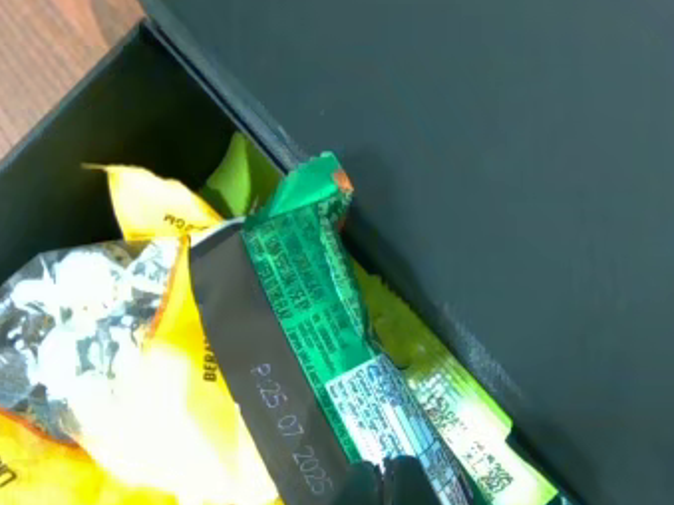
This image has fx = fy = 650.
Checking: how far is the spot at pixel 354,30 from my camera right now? 133mm, roughly.
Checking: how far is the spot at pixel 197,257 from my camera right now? 115mm, roughly.
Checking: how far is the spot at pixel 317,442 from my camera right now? 101mm, roughly.
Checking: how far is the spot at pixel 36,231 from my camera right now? 165mm, roughly.
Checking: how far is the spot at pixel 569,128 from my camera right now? 127mm, roughly.
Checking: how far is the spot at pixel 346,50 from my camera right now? 131mm, roughly.
